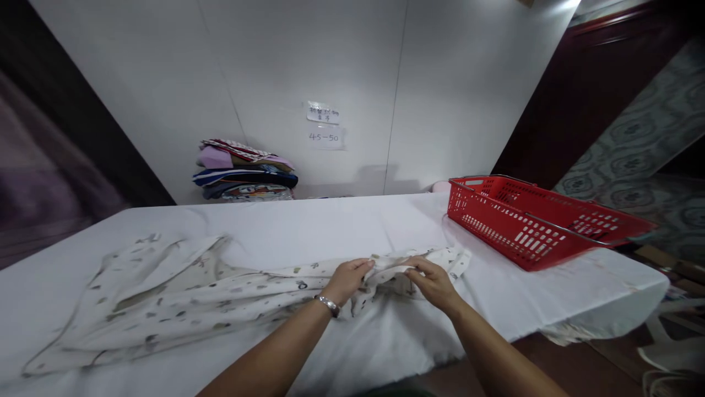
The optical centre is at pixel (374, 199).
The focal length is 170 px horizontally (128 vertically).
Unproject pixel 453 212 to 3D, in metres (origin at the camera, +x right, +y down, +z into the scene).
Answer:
(0.357, 0.078, 0.771)

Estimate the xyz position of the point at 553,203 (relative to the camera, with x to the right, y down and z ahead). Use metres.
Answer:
(0.690, 0.022, 0.655)

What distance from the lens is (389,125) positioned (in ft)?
4.386

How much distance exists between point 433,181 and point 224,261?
1879 mm

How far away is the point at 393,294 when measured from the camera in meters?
0.425

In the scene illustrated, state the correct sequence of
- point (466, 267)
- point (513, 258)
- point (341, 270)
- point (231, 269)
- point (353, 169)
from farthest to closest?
1. point (353, 169)
2. point (513, 258)
3. point (466, 267)
4. point (231, 269)
5. point (341, 270)

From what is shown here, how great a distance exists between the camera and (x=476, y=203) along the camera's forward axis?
2.116 feet

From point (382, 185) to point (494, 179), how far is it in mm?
1008

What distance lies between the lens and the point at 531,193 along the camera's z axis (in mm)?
725

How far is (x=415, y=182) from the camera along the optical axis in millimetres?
1875

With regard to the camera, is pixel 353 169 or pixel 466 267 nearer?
pixel 466 267

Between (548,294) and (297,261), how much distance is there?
0.706 meters

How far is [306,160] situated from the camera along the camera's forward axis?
1247 mm

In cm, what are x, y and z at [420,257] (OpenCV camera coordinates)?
(9.0, 15.2, 33.4)

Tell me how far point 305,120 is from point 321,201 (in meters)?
0.752

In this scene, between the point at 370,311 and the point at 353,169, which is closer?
the point at 370,311

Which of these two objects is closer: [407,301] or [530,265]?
[407,301]

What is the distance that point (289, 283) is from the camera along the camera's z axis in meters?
0.392

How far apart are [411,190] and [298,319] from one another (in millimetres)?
1802

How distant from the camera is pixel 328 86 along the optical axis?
106.8cm

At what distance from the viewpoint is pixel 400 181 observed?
5.881ft

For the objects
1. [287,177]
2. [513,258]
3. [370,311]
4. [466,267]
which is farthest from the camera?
[287,177]

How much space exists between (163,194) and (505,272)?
71.89 inches
